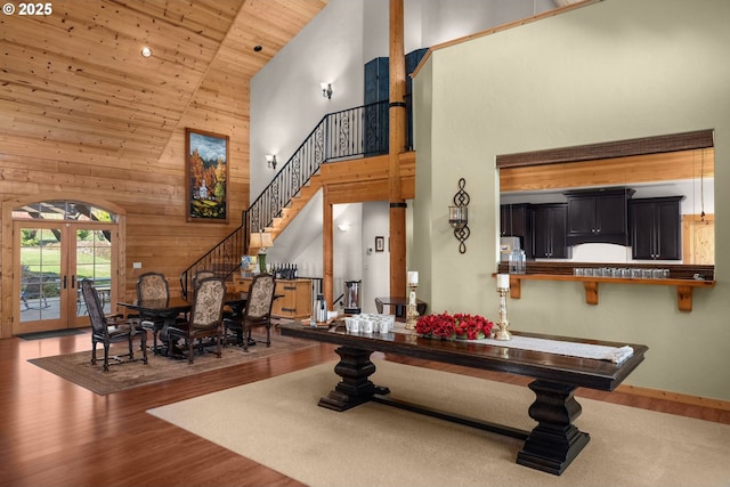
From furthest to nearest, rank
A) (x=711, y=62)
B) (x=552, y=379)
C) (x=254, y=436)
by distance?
1. (x=711, y=62)
2. (x=254, y=436)
3. (x=552, y=379)

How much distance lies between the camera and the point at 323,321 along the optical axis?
4535 mm

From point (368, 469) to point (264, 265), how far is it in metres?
6.34

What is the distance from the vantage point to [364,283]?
34.0 feet

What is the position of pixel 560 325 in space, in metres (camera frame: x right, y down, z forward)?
(2.13, 0.89, 5.33)

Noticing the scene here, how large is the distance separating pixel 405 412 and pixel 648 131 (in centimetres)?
355

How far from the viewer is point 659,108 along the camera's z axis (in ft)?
15.5

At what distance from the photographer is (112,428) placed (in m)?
3.95

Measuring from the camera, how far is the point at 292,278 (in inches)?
385

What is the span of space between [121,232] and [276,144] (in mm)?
4103

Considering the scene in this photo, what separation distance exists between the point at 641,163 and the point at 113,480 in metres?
7.06

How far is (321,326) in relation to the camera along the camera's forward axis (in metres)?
4.43

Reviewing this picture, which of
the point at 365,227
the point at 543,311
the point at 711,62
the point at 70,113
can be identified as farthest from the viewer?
the point at 365,227

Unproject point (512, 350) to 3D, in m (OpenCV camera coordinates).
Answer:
(1.06, 0.77, 3.52)

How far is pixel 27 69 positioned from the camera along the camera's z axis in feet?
23.6

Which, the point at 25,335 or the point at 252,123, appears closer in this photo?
the point at 25,335

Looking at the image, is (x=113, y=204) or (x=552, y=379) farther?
(x=113, y=204)

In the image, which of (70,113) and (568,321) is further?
(70,113)

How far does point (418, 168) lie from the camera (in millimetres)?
6969

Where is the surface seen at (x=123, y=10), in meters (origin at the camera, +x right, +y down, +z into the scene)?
(-3.51, -3.38, 7.13)

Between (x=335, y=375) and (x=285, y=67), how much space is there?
8646mm

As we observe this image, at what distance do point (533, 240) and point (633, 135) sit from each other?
3.52 m

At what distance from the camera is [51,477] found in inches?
122
